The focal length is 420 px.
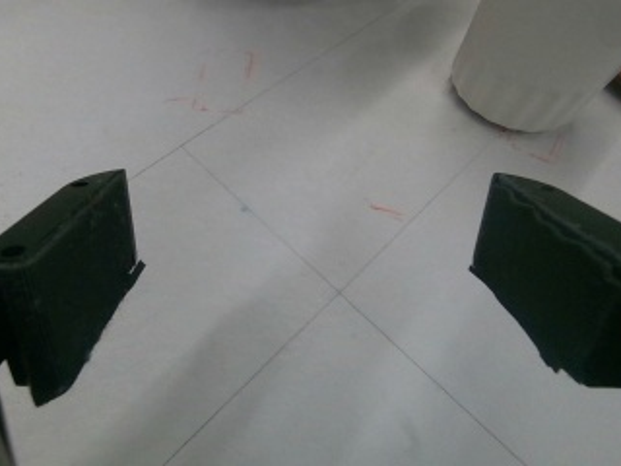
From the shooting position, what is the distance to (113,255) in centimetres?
8.6

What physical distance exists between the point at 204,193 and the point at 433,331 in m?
0.102

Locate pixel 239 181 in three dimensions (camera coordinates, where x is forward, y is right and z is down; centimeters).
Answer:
(17.4, -3.0, -2.1)

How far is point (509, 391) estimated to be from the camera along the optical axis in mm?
145

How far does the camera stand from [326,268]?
16.0cm

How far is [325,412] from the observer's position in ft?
0.441

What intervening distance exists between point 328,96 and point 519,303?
0.145 metres

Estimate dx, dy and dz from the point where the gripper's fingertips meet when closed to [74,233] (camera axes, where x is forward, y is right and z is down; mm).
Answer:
(-35, -39, 5)

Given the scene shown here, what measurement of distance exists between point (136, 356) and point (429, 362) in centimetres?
9.9

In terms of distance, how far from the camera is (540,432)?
14.0 cm

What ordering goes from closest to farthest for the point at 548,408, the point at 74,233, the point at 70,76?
the point at 74,233 < the point at 548,408 < the point at 70,76

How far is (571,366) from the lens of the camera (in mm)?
76

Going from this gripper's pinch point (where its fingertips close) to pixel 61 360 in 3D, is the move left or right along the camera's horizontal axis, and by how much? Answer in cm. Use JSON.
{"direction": "left", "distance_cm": 3.9}

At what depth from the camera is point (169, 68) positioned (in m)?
0.201

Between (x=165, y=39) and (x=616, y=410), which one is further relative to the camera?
(x=165, y=39)

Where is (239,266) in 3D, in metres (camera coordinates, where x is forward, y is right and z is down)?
(0.156, -0.027, 0.013)

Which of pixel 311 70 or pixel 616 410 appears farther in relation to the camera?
pixel 311 70

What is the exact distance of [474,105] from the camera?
7.85 inches

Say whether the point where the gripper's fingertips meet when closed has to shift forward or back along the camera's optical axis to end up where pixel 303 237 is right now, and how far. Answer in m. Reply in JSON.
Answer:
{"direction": "forward", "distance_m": 0.057}

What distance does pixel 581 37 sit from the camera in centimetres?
15.7

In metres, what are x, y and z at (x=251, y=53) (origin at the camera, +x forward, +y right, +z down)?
(0.213, -0.030, -0.092)

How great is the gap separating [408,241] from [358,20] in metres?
0.135

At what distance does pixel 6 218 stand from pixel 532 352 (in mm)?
200

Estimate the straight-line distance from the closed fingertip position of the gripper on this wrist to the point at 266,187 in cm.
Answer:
7.0

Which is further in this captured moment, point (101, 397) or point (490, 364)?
point (490, 364)

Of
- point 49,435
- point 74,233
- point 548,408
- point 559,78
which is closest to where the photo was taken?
point 74,233
